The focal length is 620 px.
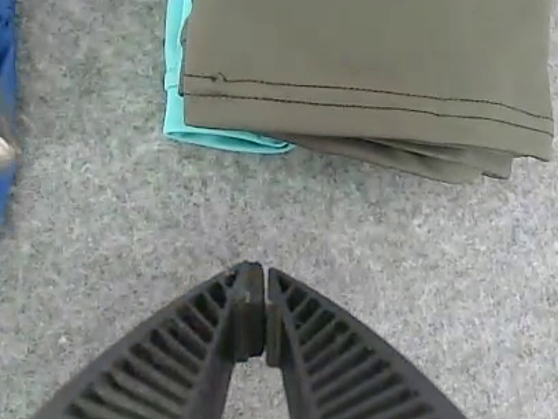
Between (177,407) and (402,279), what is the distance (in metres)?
0.198

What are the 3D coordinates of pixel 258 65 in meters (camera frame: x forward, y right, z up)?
(0.221, -0.007, 0.052)

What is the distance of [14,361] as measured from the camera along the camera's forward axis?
0.805ft

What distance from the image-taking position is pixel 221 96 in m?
0.220

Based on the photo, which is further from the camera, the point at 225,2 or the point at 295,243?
the point at 295,243

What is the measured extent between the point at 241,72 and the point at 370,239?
3.97 inches

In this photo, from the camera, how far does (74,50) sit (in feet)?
0.834

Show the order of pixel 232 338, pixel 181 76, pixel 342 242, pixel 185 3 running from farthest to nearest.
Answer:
pixel 342 242
pixel 185 3
pixel 181 76
pixel 232 338

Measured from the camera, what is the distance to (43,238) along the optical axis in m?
0.249

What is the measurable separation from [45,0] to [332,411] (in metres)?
0.221

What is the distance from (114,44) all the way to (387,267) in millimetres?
151

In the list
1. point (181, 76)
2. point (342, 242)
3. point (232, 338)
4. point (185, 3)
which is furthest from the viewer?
point (342, 242)

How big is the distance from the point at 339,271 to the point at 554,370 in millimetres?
117

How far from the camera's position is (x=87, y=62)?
10.03 inches

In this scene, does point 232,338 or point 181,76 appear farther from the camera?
point 181,76

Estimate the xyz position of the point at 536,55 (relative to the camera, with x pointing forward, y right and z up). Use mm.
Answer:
(253, 108, 65)

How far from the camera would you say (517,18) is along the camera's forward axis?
24.9cm

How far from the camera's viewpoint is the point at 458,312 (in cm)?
28.4

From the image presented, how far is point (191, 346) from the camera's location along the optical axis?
0.368ft

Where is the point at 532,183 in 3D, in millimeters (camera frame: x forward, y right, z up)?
(295, 123, 13)

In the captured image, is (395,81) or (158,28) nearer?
(395,81)

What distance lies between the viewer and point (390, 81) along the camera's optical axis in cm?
23.0

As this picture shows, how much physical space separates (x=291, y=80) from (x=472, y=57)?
0.250ft
